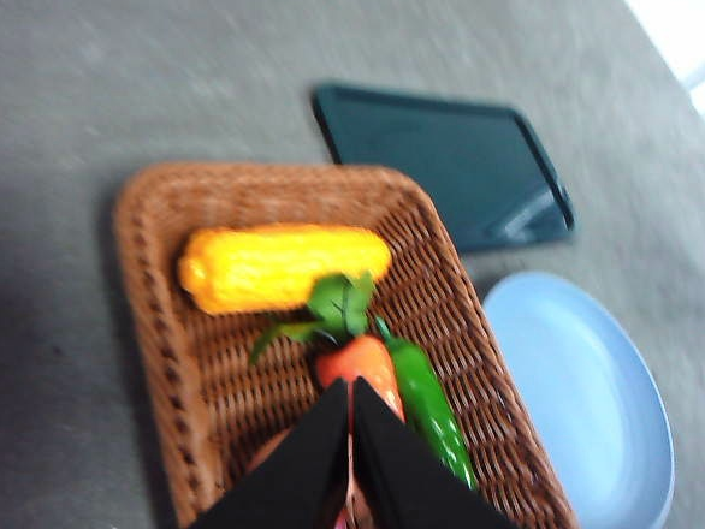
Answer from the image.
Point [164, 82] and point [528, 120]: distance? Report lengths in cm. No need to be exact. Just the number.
39
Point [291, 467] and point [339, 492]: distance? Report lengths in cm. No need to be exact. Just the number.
2
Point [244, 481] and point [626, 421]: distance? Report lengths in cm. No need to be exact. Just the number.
46
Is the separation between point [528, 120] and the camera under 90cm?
yes
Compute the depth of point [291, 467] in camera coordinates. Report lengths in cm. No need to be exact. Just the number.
9
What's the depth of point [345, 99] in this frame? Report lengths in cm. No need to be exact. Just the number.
46
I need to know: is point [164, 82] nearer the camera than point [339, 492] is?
no
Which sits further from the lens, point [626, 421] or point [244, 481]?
point [626, 421]
